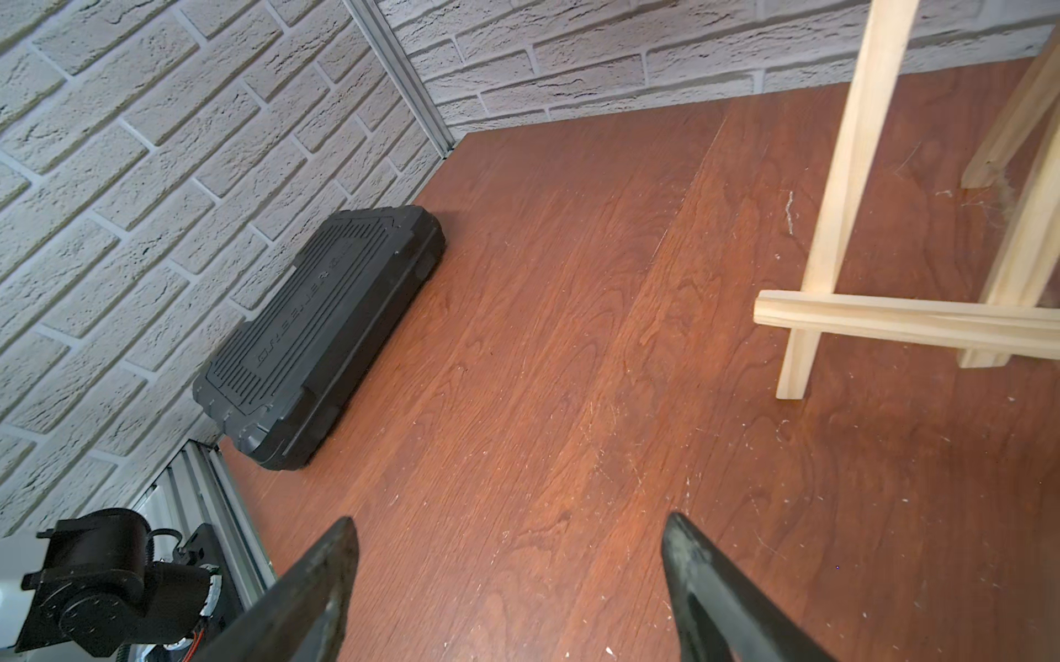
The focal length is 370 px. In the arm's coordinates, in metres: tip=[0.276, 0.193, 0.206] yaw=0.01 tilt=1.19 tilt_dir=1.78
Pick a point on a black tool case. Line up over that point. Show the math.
Black tool case: at (277, 380)
Going straight down, the gripper lands at: (653, 607)
Offset right in the image ≈ -0.375 m
Offset up in the image ≈ 0.209 m
Image right, in the arm's axes = (cos(yaw), sin(yaw)) = (cos(0.01), sin(0.01)) = (1.000, 0.010)
Image up, in the arm's axes = (-sin(yaw), cos(yaw)) = (-0.010, 1.000)
Move = offset right · image right + offset up · image up = -0.375 · (1.000, 0.010) + 0.209 · (-0.010, 1.000) = (-0.377, 0.205) m
Goal = tip + move = (0.276, 0.193) + (-0.377, 0.205) = (-0.101, 0.398) m
Distance to move = √((-0.377)² + 0.205²) = 0.429 m
Lined up before moving (within 0.02 m)? 0.429 ≥ 0.02, so no
